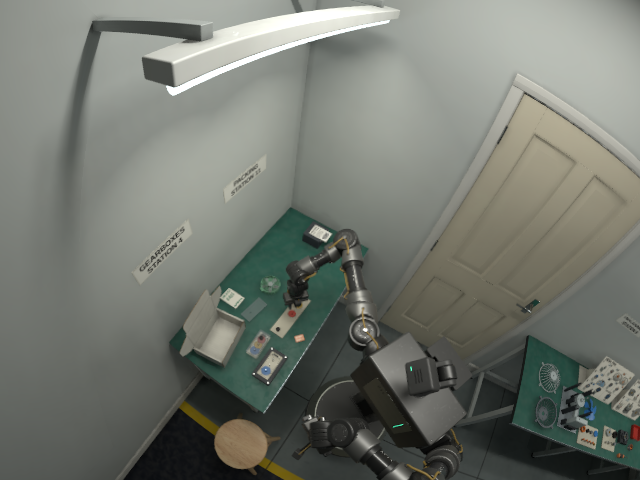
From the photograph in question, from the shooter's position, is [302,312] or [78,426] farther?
[302,312]

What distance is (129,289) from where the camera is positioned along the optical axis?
92.8cm

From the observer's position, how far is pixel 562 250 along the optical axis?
1.170 meters

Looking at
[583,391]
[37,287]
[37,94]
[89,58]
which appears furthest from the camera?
[583,391]

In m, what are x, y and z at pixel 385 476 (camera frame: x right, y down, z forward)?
(0.141, 0.509, 0.512)

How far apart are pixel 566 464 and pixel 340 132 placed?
3431 millimetres

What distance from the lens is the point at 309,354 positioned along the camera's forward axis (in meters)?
2.179

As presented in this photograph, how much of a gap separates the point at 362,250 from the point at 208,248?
36.76 inches

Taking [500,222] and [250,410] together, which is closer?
[500,222]

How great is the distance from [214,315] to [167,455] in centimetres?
121.9

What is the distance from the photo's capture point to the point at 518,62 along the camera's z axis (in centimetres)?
80.7

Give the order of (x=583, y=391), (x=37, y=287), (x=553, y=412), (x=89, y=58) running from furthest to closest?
(x=583, y=391) > (x=553, y=412) > (x=37, y=287) > (x=89, y=58)

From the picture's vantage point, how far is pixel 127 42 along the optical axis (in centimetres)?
49.9

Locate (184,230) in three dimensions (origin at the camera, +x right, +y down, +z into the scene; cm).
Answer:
(-51.6, -3.6, 108.9)

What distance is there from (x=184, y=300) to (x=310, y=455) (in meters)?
1.360

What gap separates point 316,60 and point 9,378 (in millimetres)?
1674

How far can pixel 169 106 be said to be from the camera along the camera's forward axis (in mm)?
733

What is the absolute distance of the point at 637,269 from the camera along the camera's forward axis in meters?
0.932

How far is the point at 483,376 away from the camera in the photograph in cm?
200.6

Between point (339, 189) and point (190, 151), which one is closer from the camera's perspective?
point (190, 151)

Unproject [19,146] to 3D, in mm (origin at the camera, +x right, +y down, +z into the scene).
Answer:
(-609, -190, 385)

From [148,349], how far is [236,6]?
4.597 ft

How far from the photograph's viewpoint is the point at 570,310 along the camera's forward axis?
1.327 meters
